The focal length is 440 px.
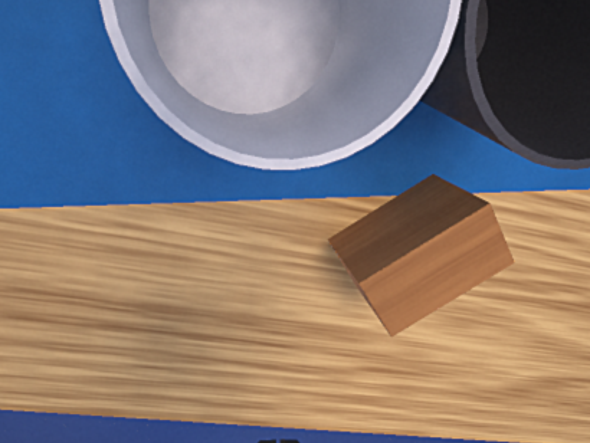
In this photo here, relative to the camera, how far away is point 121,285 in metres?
0.234

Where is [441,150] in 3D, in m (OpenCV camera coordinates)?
(0.079, -0.039, 0.245)

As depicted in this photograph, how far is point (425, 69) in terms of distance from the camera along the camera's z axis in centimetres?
12.4

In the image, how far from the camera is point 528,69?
0.197 metres

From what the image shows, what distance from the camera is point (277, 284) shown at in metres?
0.254

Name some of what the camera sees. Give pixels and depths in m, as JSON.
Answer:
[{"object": "mug", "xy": [279, 2], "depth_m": 0.198}, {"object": "block", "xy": [422, 250], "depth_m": 0.204}]

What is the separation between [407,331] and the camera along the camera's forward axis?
0.938 ft

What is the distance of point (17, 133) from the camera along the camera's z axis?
0.196 meters

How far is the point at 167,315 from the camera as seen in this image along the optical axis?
24.6cm

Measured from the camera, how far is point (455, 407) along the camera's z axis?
31.9 centimetres

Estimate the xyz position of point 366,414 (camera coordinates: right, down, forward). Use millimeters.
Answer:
(47, 130, 304)
